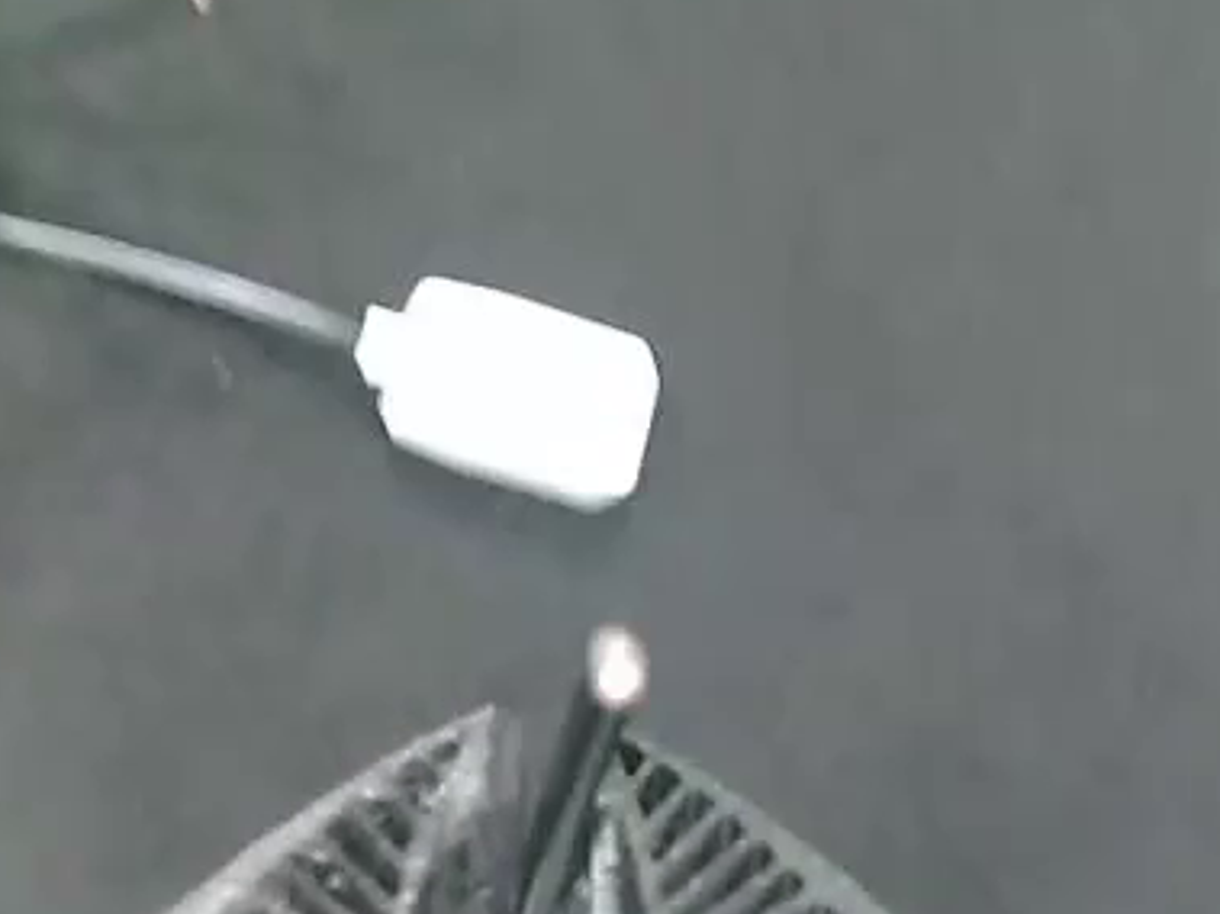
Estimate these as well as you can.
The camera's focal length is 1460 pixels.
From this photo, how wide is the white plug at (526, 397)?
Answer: Roughly 3.6 cm
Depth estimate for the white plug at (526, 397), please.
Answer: Roughly 29.3 cm
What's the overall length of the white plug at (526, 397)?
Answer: Roughly 6.3 cm
